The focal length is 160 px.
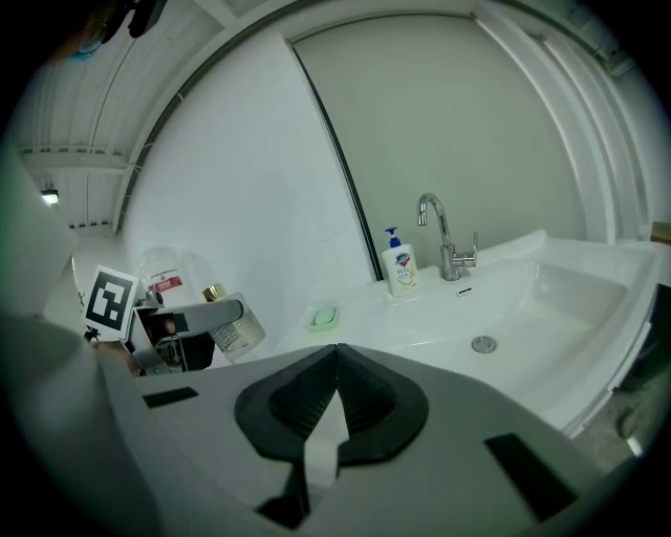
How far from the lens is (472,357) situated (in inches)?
11.40

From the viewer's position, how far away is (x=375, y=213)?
0.637 m

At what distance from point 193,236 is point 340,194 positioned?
0.886 metres

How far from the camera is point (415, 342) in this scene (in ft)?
1.187

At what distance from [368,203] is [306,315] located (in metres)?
0.507

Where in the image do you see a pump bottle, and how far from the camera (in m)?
(399,263), 0.427 m

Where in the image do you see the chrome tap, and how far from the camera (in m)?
(450, 262), 0.412 m

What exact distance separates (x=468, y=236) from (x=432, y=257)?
19.1 centimetres

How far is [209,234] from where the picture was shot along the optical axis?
696mm

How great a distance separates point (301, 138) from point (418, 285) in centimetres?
66.7

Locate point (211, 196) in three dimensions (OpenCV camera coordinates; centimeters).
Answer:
(-64.5, -36.4, 65.1)

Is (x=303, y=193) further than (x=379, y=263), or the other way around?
(x=379, y=263)

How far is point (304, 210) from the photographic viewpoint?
54.9 cm

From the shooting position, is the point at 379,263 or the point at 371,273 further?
the point at 379,263

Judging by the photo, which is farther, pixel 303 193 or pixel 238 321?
pixel 303 193

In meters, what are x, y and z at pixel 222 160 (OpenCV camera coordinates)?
(-0.563, -0.527, 0.597)

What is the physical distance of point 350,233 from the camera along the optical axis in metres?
0.526

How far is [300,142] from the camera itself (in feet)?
1.646

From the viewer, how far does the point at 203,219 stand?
69.0cm
